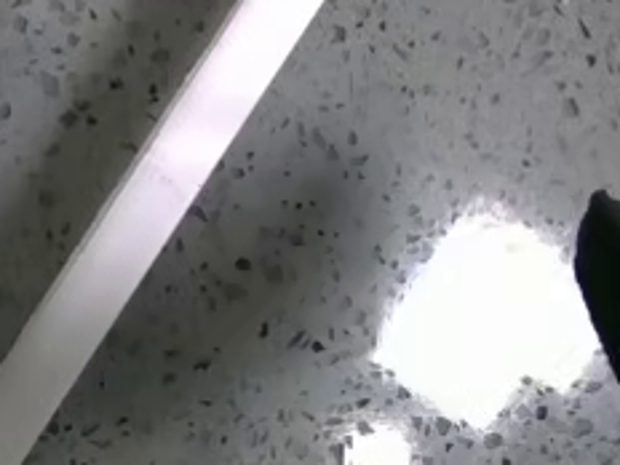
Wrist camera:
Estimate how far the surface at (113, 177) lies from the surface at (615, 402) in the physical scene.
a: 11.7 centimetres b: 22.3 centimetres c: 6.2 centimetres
a
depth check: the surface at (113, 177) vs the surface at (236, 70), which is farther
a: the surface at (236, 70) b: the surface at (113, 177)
b
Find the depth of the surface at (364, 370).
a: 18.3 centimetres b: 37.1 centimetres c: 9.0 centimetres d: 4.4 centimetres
a
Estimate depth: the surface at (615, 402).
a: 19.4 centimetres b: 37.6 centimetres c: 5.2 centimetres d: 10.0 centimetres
a
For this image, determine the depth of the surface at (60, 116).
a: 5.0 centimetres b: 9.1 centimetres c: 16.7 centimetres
c
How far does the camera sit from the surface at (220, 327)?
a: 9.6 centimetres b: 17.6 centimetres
b
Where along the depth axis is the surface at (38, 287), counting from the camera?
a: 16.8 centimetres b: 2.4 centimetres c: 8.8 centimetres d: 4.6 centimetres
a
